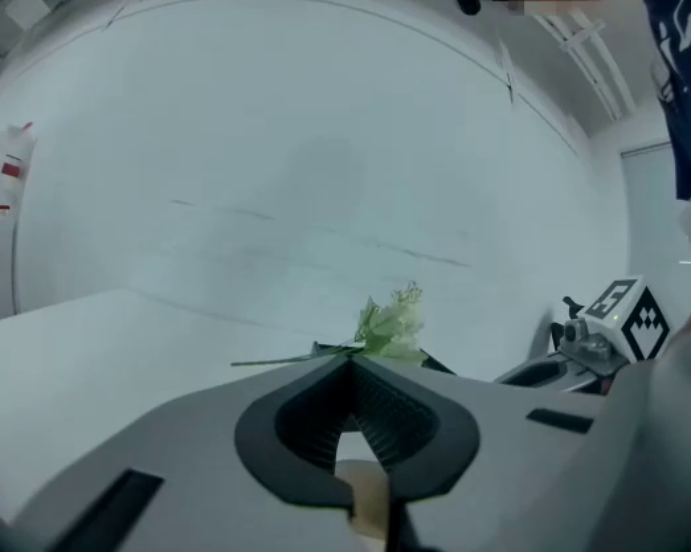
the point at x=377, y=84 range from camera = 20.9 inches
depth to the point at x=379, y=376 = 3.3 inches
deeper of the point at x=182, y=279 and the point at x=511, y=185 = the point at x=511, y=185
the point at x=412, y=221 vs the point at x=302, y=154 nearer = the point at x=302, y=154
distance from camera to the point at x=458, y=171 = 24.6 inches
